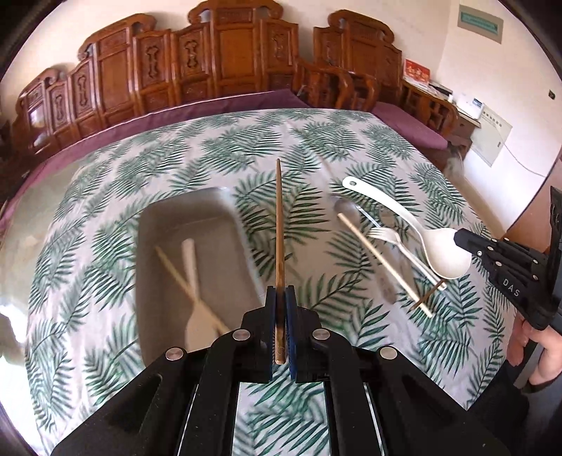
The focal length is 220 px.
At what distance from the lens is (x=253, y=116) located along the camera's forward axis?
0.518 metres

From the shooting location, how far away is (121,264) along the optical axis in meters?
0.238

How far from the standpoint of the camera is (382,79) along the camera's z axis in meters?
1.064

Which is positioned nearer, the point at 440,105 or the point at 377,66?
the point at 440,105

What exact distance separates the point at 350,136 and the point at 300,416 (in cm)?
56.3

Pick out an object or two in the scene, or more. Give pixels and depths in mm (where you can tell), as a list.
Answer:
- leaf-print tablecloth [105,281]: 219 mm
- dark wooden chopstick [279,225]
- light chopstick [178,279]: 233 mm
- grey bin [196,225]: 279 mm

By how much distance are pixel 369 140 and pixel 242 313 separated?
503 millimetres

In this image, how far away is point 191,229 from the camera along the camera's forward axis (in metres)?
0.274

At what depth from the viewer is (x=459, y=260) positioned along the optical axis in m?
0.178

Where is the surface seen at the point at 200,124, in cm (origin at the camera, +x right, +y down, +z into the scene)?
(-21.2, -30.3, 48.6)

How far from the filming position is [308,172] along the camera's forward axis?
0.370m

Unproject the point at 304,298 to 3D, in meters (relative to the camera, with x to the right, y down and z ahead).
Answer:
(0.027, 0.067, 0.234)

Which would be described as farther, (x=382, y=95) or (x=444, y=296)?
(x=382, y=95)

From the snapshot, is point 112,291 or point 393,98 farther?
point 393,98

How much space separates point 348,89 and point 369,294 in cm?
72.7

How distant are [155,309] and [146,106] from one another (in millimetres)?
1207

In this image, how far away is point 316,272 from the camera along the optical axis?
254 mm

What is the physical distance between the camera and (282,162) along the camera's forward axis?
385 mm
